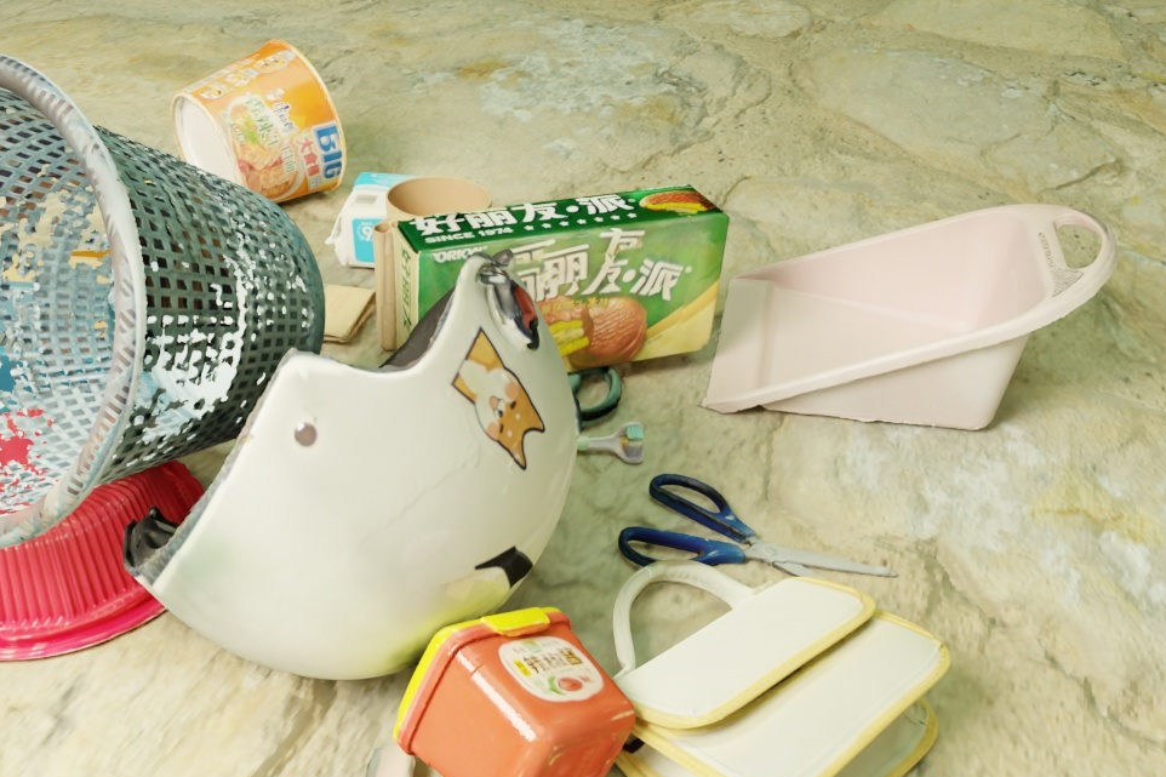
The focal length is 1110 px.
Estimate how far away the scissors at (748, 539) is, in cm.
68.7
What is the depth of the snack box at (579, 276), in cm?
81.4
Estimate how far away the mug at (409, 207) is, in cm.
88.6
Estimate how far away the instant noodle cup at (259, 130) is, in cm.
105.8
